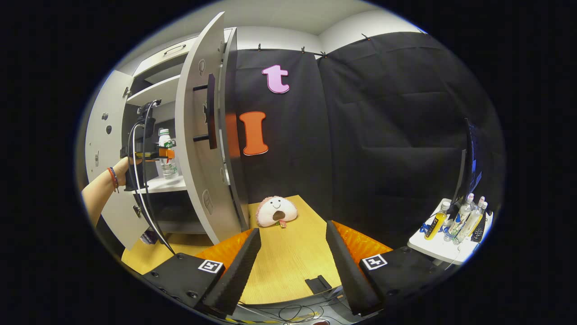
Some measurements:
Any idea how wide the pink plush toy is?
approximately 21.5 cm

